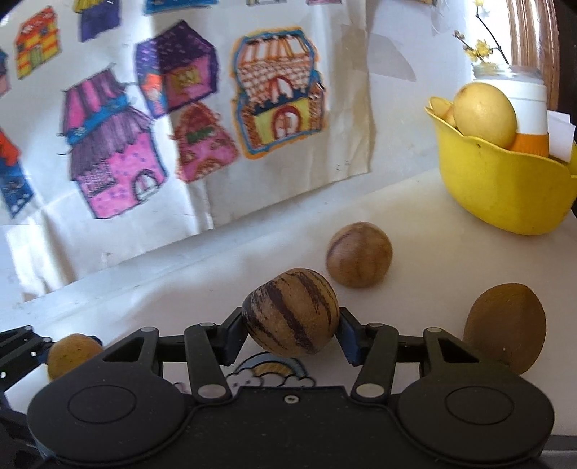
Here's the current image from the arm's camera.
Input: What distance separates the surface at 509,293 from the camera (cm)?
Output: 11.6
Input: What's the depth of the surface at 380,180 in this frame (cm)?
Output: 29.0
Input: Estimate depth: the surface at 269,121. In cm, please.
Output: 19.5
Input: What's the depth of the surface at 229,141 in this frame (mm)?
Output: 189
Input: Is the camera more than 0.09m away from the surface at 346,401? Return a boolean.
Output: False
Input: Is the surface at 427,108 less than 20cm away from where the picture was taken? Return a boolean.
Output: False
